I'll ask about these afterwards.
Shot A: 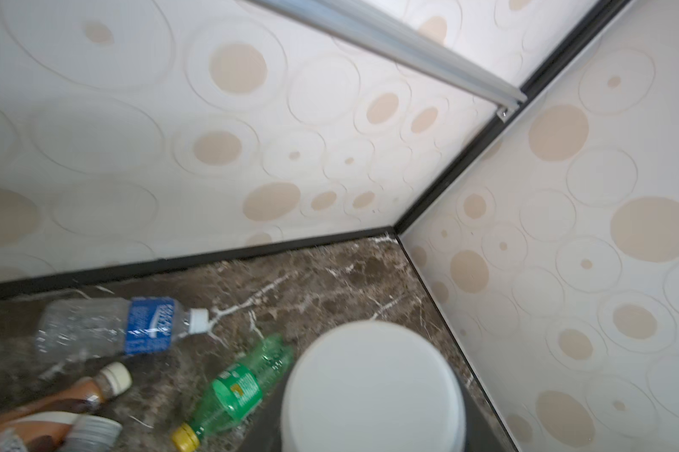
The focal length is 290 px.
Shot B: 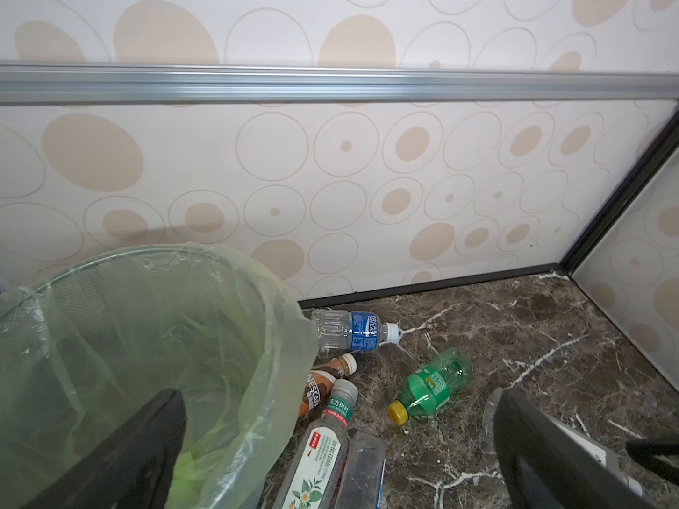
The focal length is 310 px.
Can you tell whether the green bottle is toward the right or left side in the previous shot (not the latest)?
left
